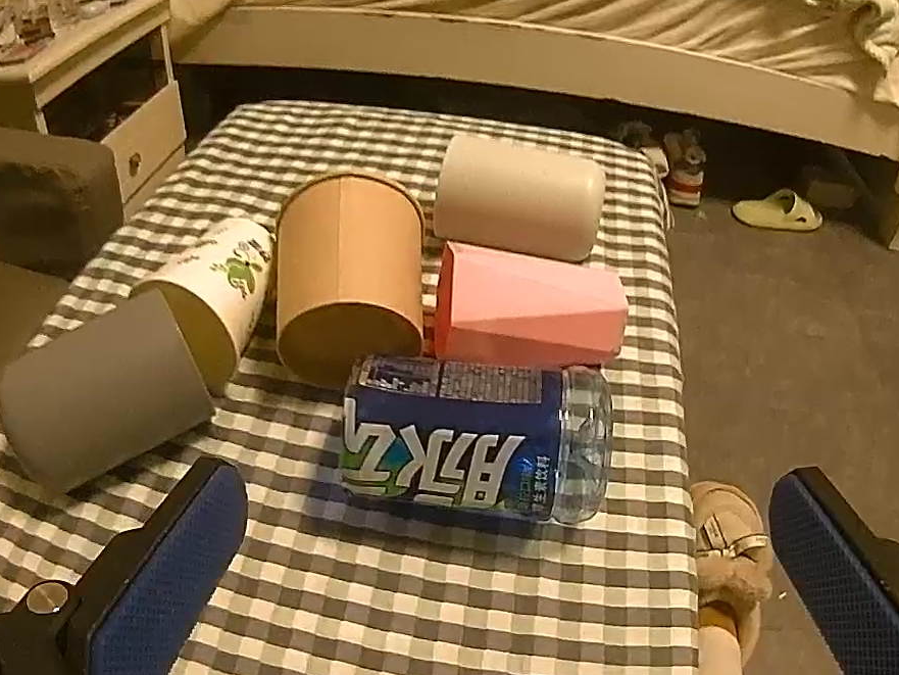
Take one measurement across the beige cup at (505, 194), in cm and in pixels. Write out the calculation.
Actual span ≈ 10.3 cm
Endpoints: (438, 182), (602, 212)
Span in the image = √((602 − 438)² + (212 − 182)²) = 167 px
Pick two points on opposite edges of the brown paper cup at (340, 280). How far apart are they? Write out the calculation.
Actual span ≈ 7.5 cm
Endpoints: (274, 280), (421, 282)
Span in the image = √((421 − 274)² + (282 − 280)²) = 147 px
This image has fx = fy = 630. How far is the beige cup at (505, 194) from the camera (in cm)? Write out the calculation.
Distance from the camera = focal length × actual span ÷ span in the image = 630 × 10.3 ÷ 167 = 38.9 cm
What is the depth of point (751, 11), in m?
1.136
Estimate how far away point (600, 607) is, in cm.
24.8
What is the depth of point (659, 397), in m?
0.343
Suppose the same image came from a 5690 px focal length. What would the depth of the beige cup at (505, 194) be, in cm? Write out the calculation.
Distance from the camera = focal length × actual span ÷ span in the image = 5690 × 10.3 ÷ 167 = 350.9 cm
